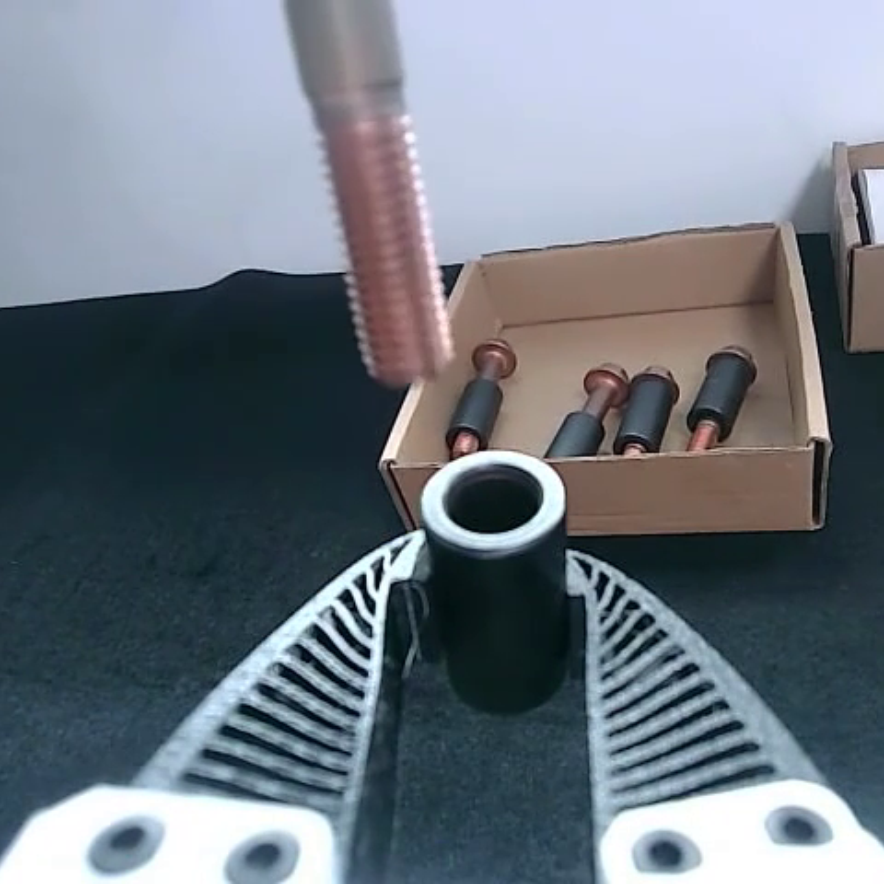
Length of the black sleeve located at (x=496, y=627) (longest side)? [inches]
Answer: 1.6 inches
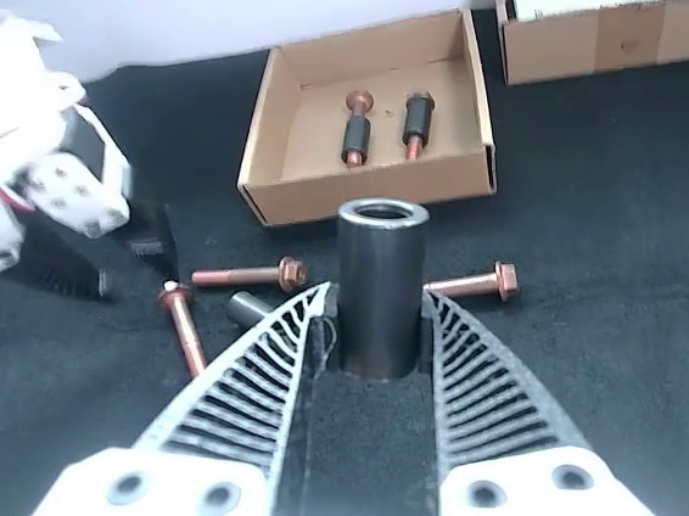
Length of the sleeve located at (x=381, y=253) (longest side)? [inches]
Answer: 1.6 inches
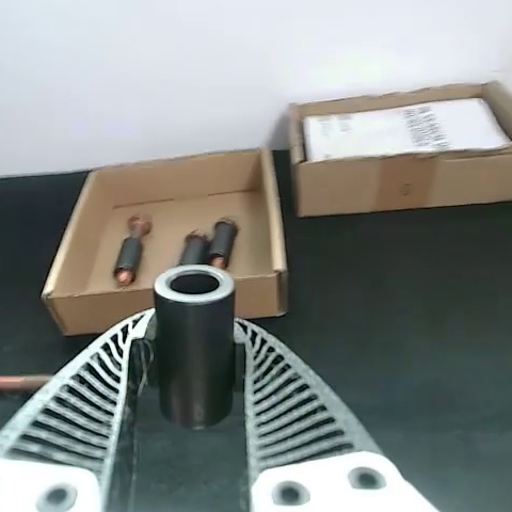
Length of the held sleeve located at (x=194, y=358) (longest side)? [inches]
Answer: 1.6 inches
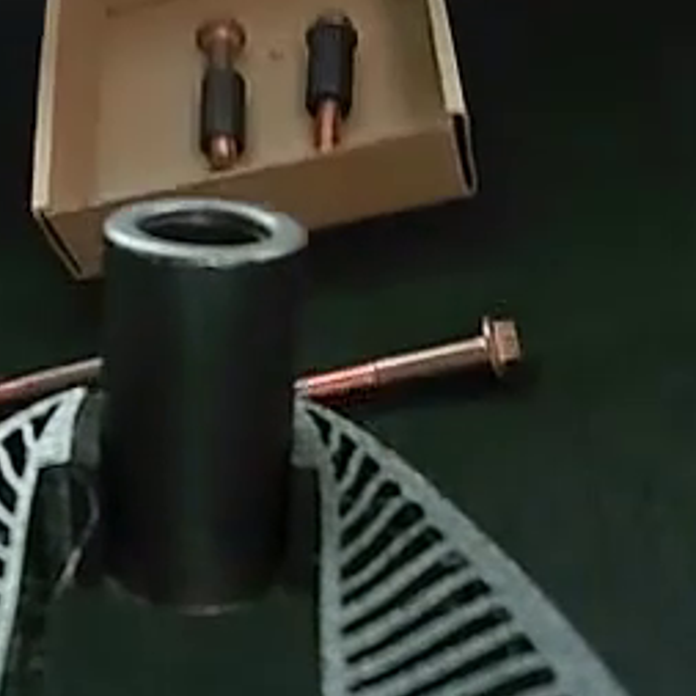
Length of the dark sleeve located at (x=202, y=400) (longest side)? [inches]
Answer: 1.7 inches
